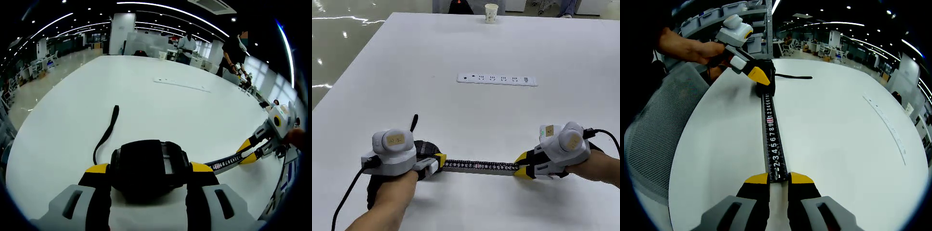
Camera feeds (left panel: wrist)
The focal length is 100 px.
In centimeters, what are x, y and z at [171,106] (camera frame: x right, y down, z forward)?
(5.7, -3.3, 29.5)

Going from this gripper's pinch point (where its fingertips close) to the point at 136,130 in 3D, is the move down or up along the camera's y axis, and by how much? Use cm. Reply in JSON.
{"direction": "up", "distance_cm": 3.1}

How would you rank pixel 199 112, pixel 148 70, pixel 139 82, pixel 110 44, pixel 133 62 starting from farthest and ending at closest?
pixel 110 44 → pixel 133 62 → pixel 148 70 → pixel 139 82 → pixel 199 112

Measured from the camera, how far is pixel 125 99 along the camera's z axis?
11.16 inches

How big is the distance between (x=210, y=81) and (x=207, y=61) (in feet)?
16.112

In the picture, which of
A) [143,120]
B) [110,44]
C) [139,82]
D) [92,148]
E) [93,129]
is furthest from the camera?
[110,44]

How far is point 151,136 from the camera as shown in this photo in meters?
0.205

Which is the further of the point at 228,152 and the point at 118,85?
the point at 118,85

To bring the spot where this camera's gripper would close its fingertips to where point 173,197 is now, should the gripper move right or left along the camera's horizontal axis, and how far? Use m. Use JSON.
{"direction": "right", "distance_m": 0.031}

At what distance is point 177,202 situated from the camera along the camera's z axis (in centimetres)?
11.3

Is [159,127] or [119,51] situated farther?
[119,51]

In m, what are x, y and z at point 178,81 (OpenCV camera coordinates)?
(0.134, -0.176, 0.469)

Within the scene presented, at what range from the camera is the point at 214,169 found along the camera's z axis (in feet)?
0.489

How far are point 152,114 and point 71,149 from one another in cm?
20.2

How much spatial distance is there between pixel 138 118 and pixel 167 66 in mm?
611

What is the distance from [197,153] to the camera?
18.6 cm

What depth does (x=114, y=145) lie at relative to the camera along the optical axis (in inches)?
6.82

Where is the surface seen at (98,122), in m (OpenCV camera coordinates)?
(-0.118, 0.010, 0.207)

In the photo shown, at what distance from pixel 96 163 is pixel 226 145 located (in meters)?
0.296

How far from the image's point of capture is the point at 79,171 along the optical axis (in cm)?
12.0

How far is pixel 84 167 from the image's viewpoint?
0.129m

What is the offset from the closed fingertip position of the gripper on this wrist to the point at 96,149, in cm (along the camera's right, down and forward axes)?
(-9.8, -0.3, 3.5)

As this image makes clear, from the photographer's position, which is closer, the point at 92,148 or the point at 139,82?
the point at 92,148

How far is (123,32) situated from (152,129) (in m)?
5.200

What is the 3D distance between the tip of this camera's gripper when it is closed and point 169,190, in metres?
0.063

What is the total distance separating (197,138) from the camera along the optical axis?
0.217 meters

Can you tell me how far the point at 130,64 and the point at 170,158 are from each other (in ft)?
2.117
